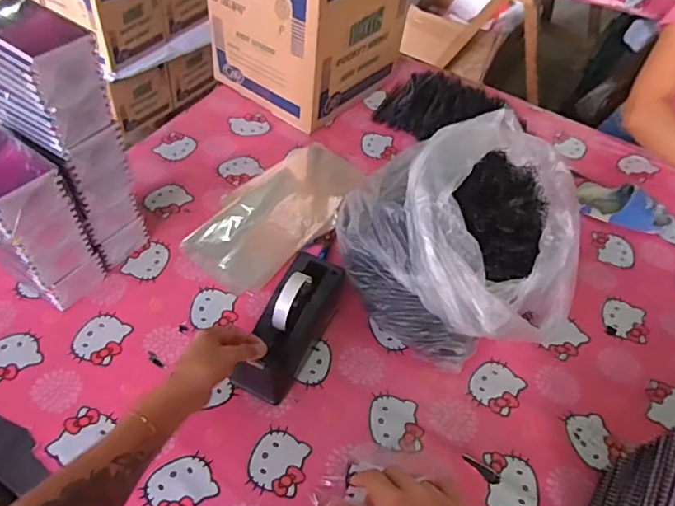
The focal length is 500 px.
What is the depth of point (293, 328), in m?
0.67
